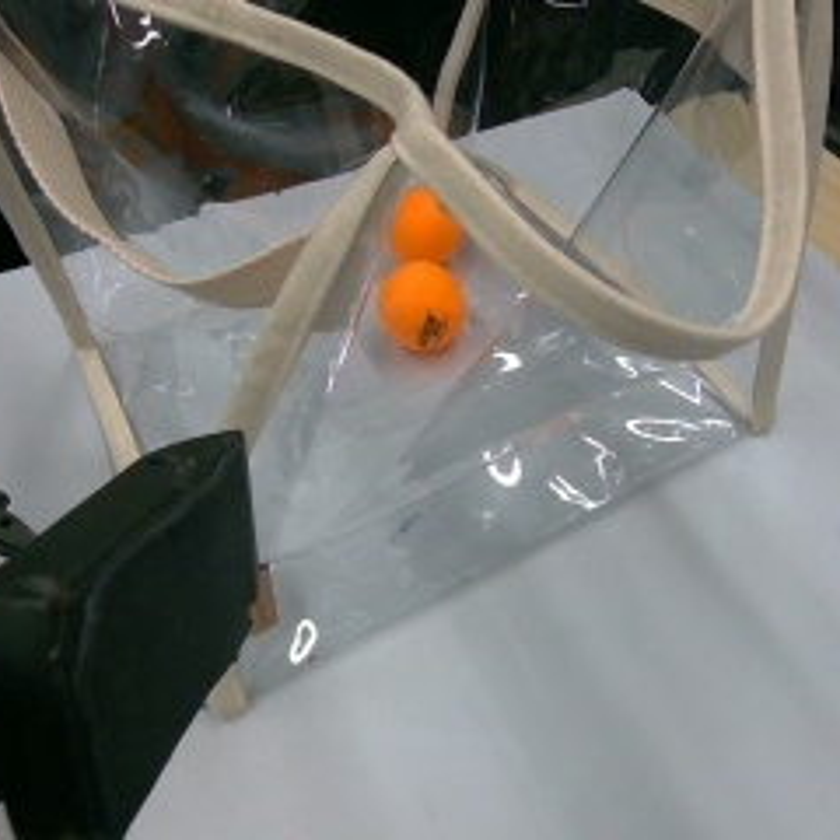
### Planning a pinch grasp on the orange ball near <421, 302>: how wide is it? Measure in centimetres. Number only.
3.8

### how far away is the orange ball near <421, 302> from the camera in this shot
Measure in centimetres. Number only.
34.1

